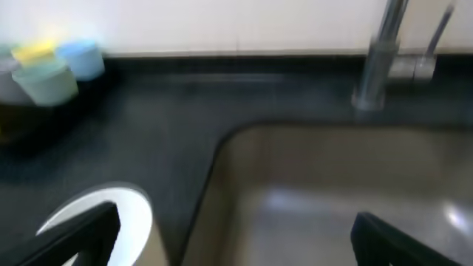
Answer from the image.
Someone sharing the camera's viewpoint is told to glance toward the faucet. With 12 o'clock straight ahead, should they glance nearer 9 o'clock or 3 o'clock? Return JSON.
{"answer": "3 o'clock"}
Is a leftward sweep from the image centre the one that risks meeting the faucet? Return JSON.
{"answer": "no"}
